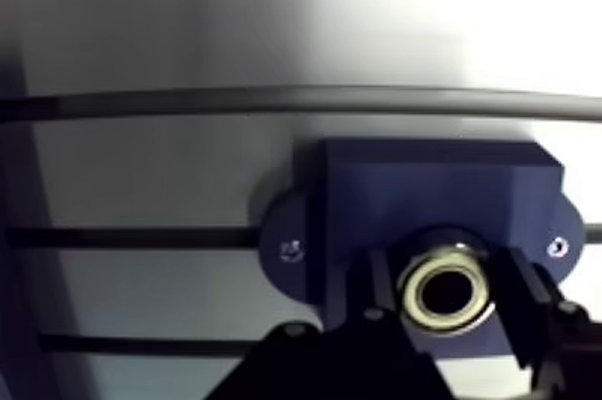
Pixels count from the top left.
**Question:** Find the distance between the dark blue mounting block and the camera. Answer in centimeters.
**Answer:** 17.1

